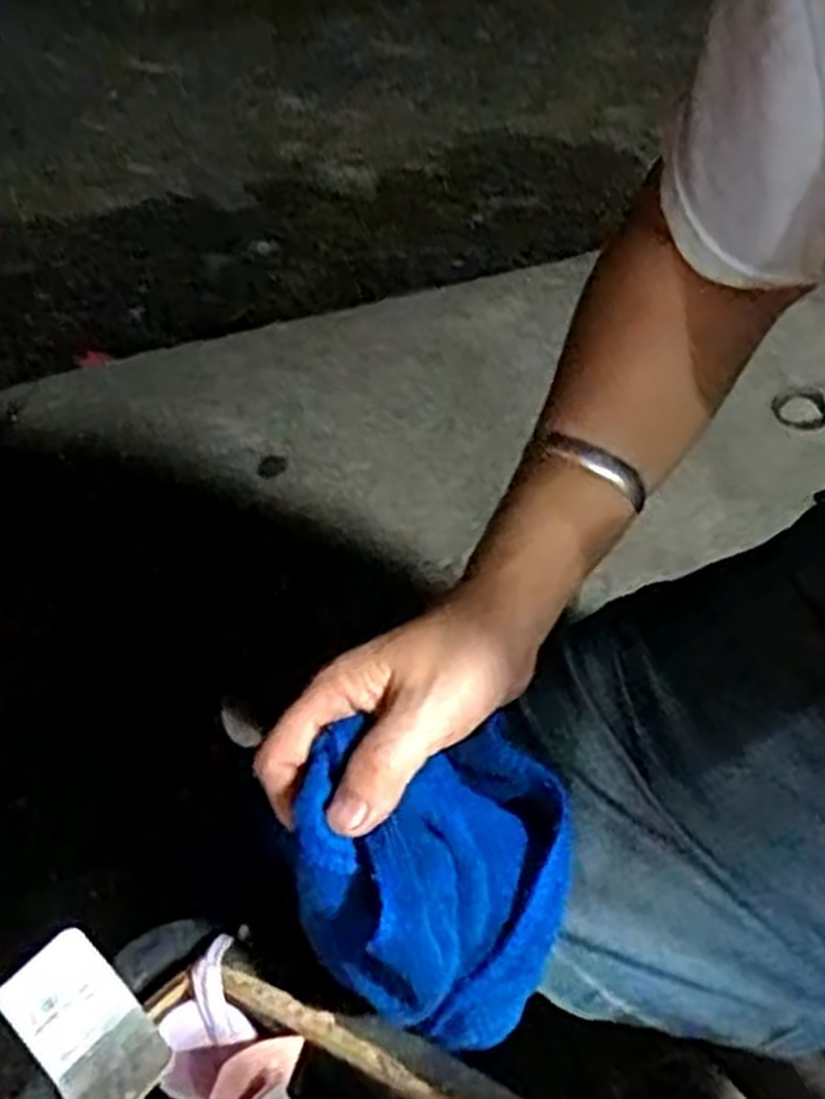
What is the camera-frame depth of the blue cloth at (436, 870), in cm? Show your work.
Opposite edges: (494, 717), (492, 1048)
True size across the view ≈ 12.5 cm
Apparent size = √((494 - 492)² + (1048 - 717)²) = 331 px
Focal length ≈ 1050 px
Depth = focal length × true size / apparent size = 1050 × 12.5 / 331 = 39.7 cm
